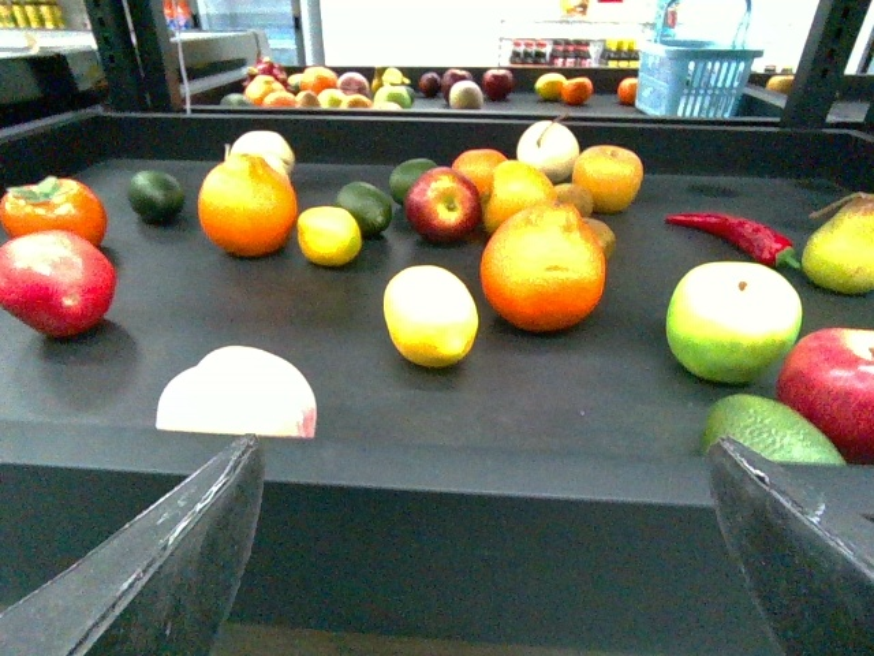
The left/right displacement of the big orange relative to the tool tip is 7 centimeters to the right.
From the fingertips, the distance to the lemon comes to 27 centimeters.
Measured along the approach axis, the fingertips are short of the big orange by 30 centimeters.
